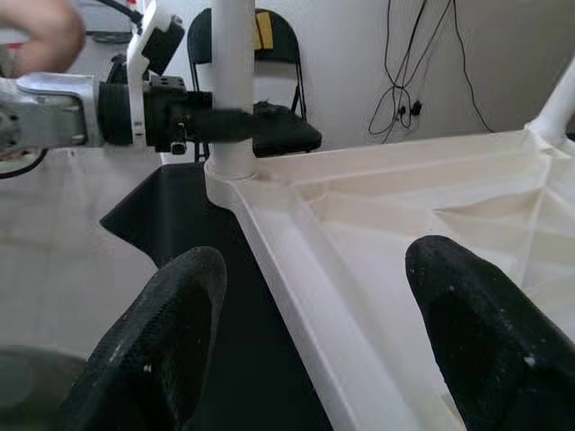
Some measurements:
[request] Distance between pixel 455,338 and pixel 275,365 please
(Unit: cm) Round it. Write numbers in words.
[reply] Eighteen centimetres.
[request] Tell me how far it is between pixel 534,380 and pixel 167,144. (Unit: cm) Round it. Write numbers in words.
[reply] Thirty-three centimetres.
[request] what depth is pixel 167,144 at
(Unit: cm) Round it. Write numbers in words.
[reply] Thirty-three centimetres.
[request] From the camera, how far is pixel 204,288, in cm? Round it. Write numbers in words.
[reply] Eight centimetres.
